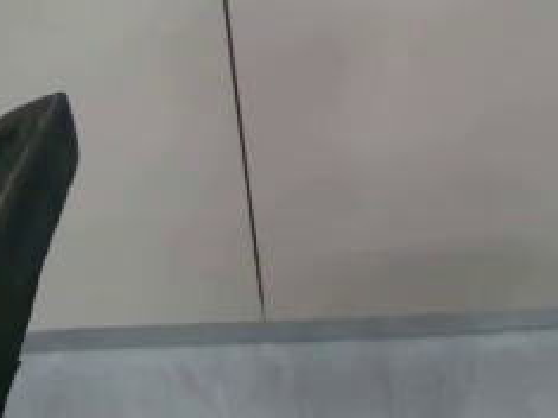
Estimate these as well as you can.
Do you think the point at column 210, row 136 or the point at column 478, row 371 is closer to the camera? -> point at column 210, row 136
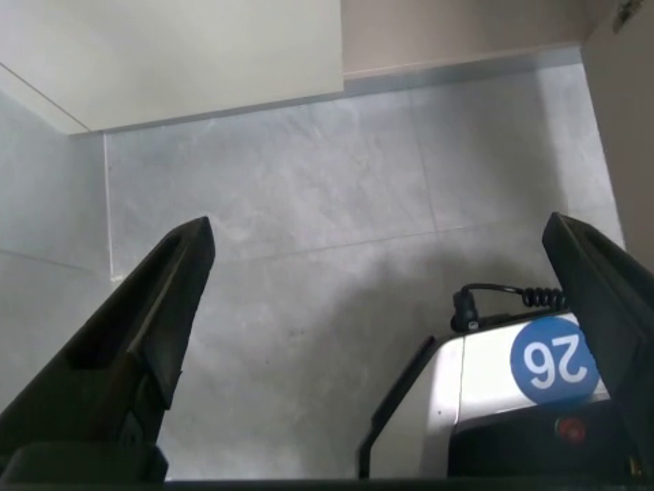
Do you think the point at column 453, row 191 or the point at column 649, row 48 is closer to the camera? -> point at column 649, row 48
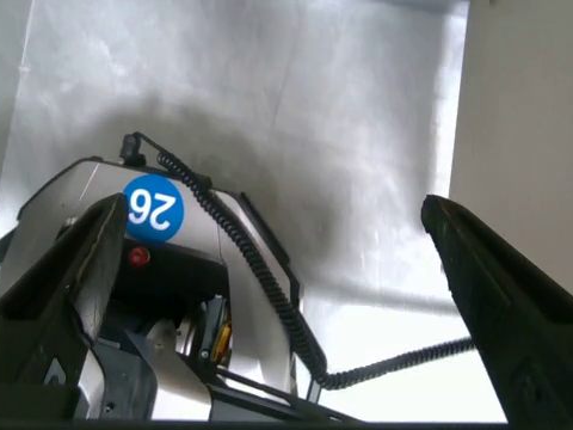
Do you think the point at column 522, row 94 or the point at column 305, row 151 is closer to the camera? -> point at column 522, row 94
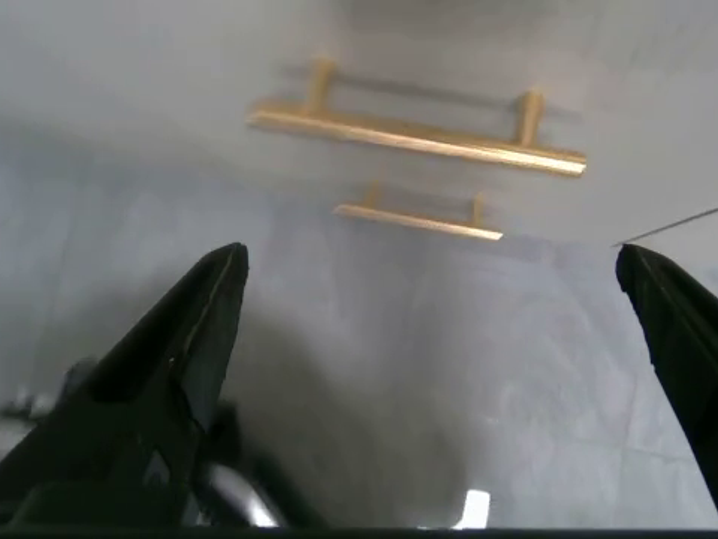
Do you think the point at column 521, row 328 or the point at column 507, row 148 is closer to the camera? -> point at column 507, row 148
